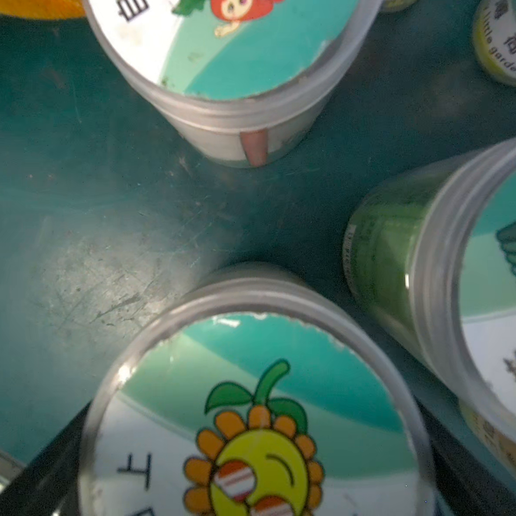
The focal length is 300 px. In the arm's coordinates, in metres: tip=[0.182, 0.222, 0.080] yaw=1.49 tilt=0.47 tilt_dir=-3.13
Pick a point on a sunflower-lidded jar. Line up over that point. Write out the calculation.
Sunflower-lidded jar: pixel (252, 400)
Where the gripper would land: (250, 413)
Error right in the picture ≈ 0.001 m
Error up in the picture ≈ 0.020 m
Picture right, in the arm's axes = (cos(yaw), sin(yaw)) = (cos(1.49), sin(1.49)) = (0.081, 0.997)
Picture up, in the arm's axes = (-sin(yaw), cos(yaw)) = (-0.997, 0.081)
Move = error right × picture right + error up × picture up = 0.001 × (0.081, 0.997) + 0.020 × (-0.997, 0.081) = (-0.020, 0.003) m
Target = tip + move = (0.182, 0.222) + (-0.020, 0.003) = (0.162, 0.225) m
Distance to move = √((-0.020)² + 0.003²) = 0.02022 m
Lined up before moving (within 0.02 m)? 0.02022 ≥ 0.02, so no
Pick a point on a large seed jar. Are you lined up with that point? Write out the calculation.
Large seed jar: pixel (234, 45)
Where the gripper would land: (250, 413)
Error right in the picture ≈ -0.004 m
Error up in the picture ≈ 0.098 m
Picture right, in the arm's axes = (cos(yaw), sin(yaw)) = (cos(1.49), sin(1.49)) = (0.081, 0.997)
Picture up, in the arm's axes = (-sin(yaw), cos(yaw)) = (-0.997, 0.081)
Move = error right × picture right + error up × picture up = -0.004 × (0.081, 0.997) + 0.098 × (-0.997, 0.081) = (-0.098, 0.004) m
Target = tip + move = (0.182, 0.222) + (-0.098, 0.004) = (0.084, 0.226) m
Distance to move = √((-0.098)² + 0.004²) = 0.098 m
Lined up (within 0.02 m)? 0.098 ≥ 0.02, so no
